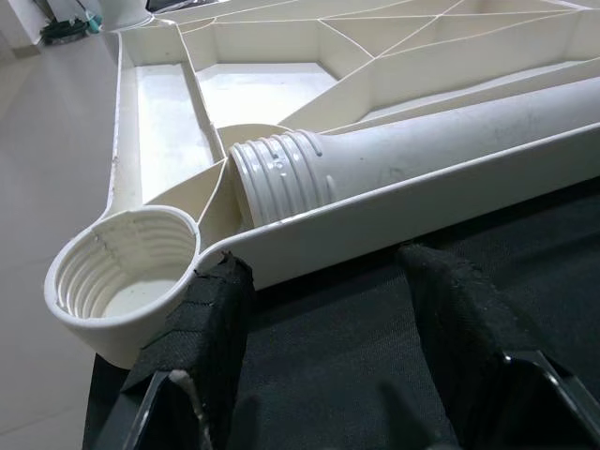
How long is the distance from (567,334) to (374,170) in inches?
3.77

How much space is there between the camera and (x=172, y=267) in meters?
0.169

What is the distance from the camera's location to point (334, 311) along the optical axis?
6.28 inches

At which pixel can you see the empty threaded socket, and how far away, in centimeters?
(123, 272), 16.5 centimeters

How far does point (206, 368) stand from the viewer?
66 millimetres

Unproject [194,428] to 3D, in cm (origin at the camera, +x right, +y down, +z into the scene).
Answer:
(-1.9, 3.5, 6.6)

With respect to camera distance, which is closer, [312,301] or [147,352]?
[147,352]

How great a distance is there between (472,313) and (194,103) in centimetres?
29.8

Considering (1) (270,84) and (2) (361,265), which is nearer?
(2) (361,265)

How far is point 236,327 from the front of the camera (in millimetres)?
85

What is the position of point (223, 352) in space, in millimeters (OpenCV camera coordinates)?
(-16, 25, 75)

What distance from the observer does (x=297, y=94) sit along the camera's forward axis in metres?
0.317

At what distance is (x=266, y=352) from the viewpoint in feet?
0.489

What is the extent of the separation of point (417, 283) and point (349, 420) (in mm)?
67

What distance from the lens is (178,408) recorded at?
0.203 ft

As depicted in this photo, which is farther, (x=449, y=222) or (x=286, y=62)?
(x=286, y=62)

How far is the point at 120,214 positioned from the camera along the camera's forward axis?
0.516 ft
